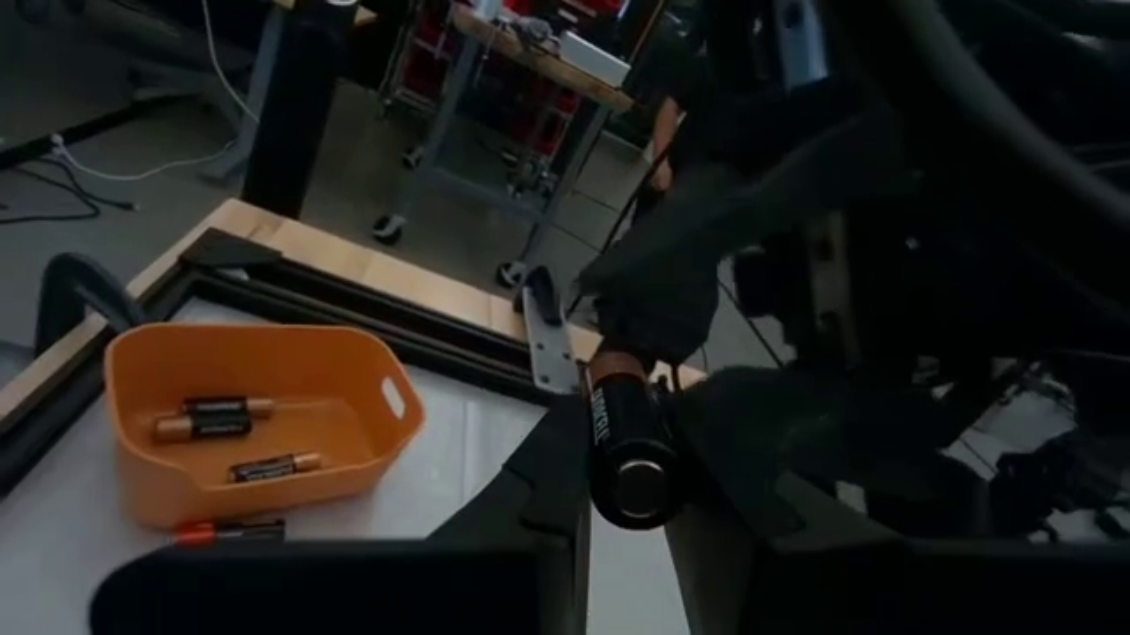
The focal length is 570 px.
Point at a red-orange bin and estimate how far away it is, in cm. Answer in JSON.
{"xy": [355, 374], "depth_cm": 38.9}
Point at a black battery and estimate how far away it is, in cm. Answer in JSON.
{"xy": [634, 463], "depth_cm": 8.0}
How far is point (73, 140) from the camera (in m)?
2.01
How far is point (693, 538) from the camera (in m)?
0.08
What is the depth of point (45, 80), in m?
2.21
